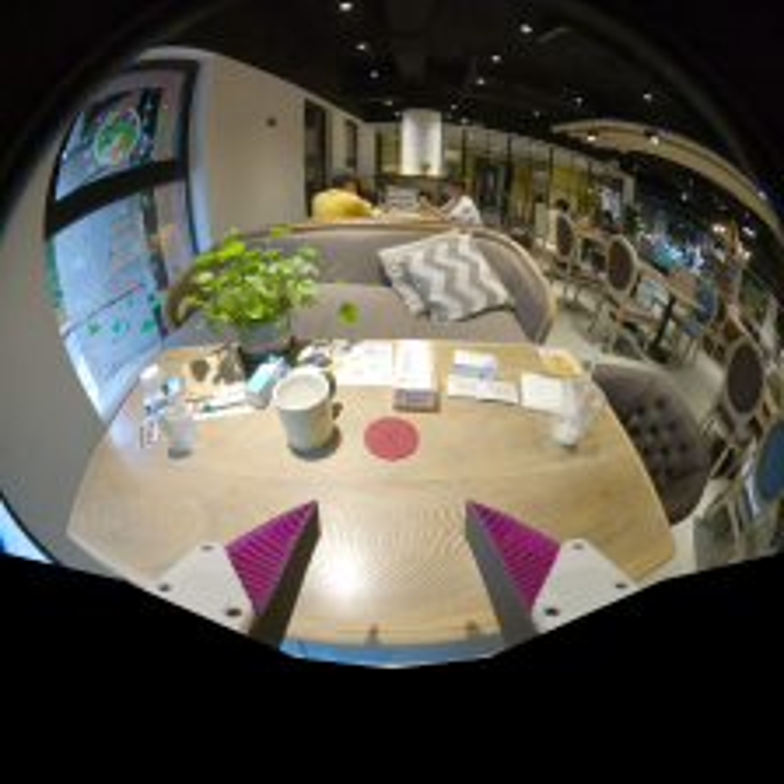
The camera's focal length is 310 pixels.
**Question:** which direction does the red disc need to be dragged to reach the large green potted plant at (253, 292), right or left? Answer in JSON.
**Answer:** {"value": "left"}

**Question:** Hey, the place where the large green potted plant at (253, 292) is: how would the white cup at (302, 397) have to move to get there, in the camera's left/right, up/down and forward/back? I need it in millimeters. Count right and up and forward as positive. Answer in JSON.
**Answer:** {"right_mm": -120, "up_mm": 198, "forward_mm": 41}

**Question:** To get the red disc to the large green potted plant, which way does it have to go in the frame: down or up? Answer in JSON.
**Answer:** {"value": "up"}

